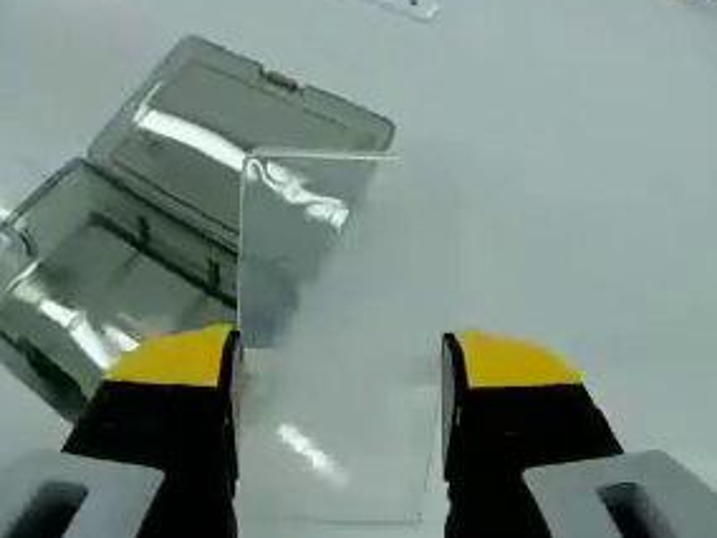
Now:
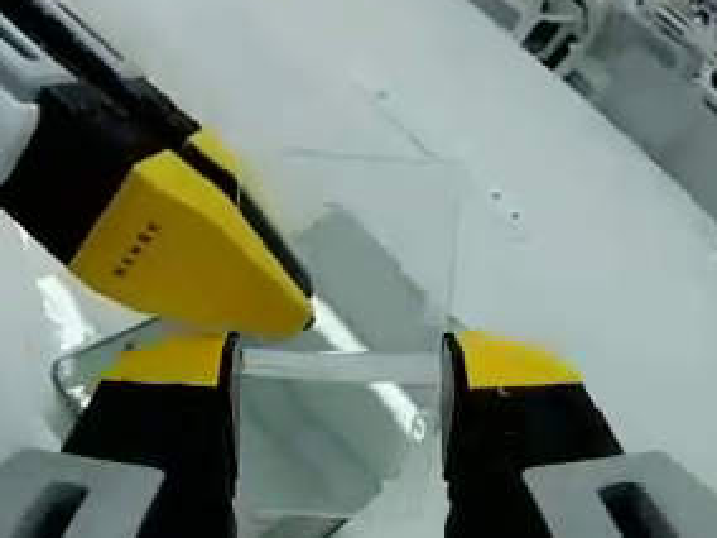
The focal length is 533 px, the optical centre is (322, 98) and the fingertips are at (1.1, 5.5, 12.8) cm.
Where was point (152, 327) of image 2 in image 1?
[55, 194]
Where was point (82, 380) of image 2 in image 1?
out of view
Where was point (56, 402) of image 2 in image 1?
out of view
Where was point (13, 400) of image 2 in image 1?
out of view
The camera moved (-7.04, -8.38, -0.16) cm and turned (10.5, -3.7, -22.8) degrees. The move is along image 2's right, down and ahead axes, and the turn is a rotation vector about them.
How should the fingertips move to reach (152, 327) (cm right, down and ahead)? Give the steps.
In image 1: (55, 194)
Lens distortion: too large to triangulate
Depth ≈ 28.4 cm
Right of the camera ≈ -10.1 cm
Down from the camera ≈ 13.6 cm
Offset = (right, down, depth) − fingertips = (-10.1, 13.6, 28.4) − (1.1, 5.5, 12.8) = (-11.2, 8.1, 15.6) cm
If I closed now, would that point be between the fingertips? no
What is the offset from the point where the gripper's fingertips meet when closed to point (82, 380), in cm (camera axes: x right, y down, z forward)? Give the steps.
In image 1: out of view, so can't triangulate
Depth ≈ 24.0 cm
Right of the camera ≈ -13.2 cm
Down from the camera ≈ 15.4 cm
Offset = (right, down, depth) − fingertips = (-13.2, 15.4, 24.0) − (1.1, 5.5, 12.8) = (-14.3, 9.9, 11.2) cm
If I closed now, would that point be between the fingertips? no
